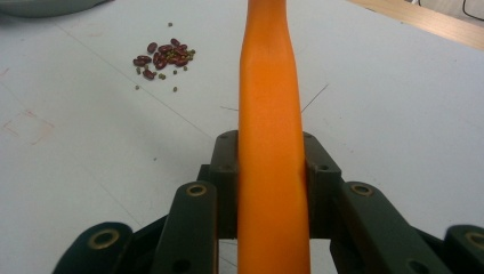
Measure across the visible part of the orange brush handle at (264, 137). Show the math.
Physical size ≈ 2.4 cm
Opposite edges: (238, 138), (303, 136)
Size in the image = √((303 − 238)² + (138 − 136)²) = 65 px
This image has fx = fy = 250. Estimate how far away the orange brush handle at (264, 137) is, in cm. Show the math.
Distance from the camera = focal length × physical size / size in the image = 250 × 2.4 / 65 = 9.2 cm
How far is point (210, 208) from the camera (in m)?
0.06
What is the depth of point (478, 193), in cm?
20.3
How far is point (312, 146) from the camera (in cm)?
9.3
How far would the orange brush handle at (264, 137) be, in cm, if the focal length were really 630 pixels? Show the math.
Distance from the camera = focal length × physical size / size in the image = 630 × 2.4 / 65 = 23.3 cm
